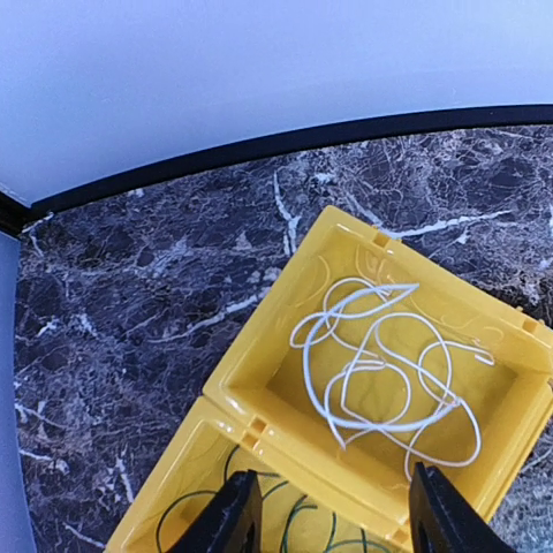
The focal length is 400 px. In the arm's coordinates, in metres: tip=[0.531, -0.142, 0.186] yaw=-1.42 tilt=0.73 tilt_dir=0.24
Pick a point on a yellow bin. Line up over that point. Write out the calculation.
Yellow bin: at (309, 452)
Where the gripper would land: (354, 434)
Offset right in the picture ≈ -0.020 m
Offset up in the picture ≈ -0.002 m
Picture right, in the arm's axes = (cos(yaw), sin(yaw)) = (cos(-1.42), sin(-1.42)) = (0.150, -0.989)
Picture up, in the arm's axes = (-sin(yaw), cos(yaw)) = (0.989, 0.150)
Move = offset right × picture right + offset up × picture up = -0.020 × (0.150, -0.989) + (-0.002) × (0.989, 0.150) = (-0.005, 0.019) m
New position = tip + move = (0.531, -0.142) + (-0.005, 0.019) = (0.526, -0.123) m
Distance to move = √((-0.005)² + 0.019²) = 0.01965 m
Already lined up (within 0.02 m)? 0.01965 < 0.02, so yes
